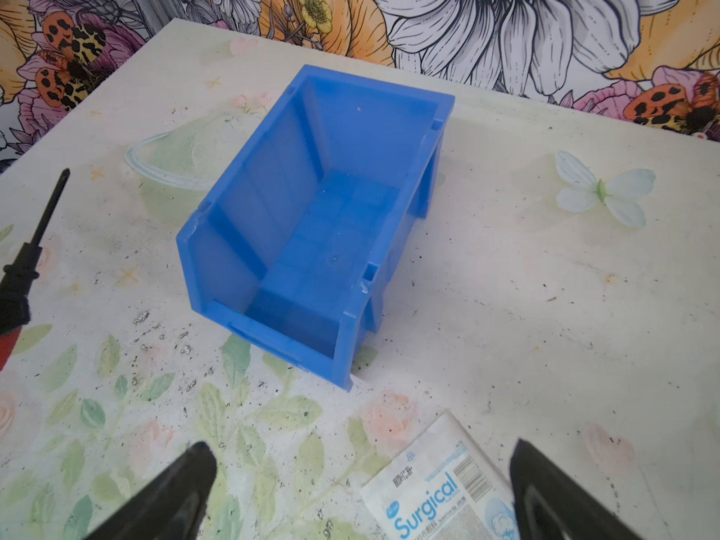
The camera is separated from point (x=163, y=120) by 47.4 cm.
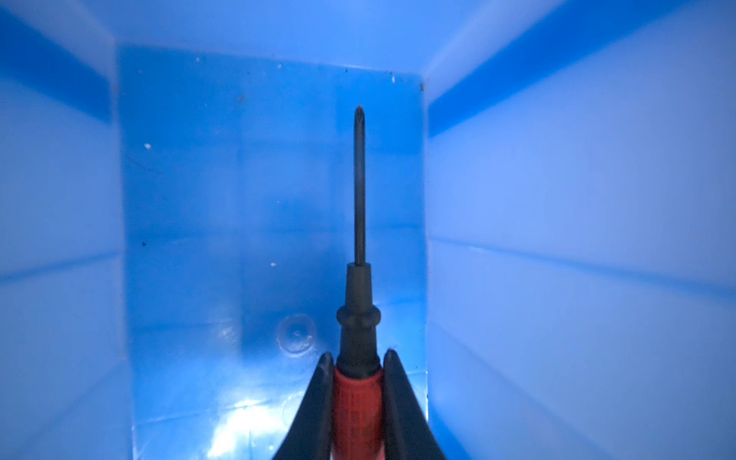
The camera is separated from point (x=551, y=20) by 6.4 cm.
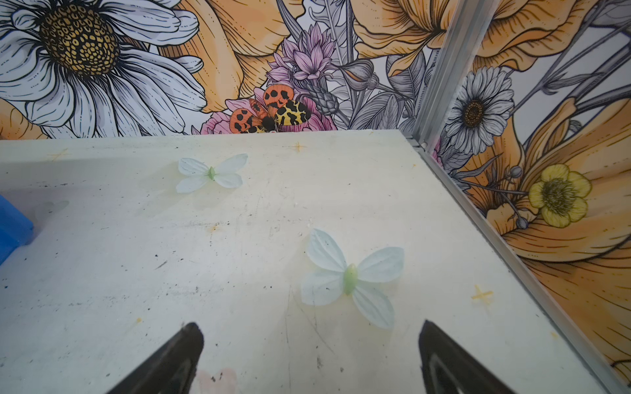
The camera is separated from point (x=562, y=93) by 23.9 cm.
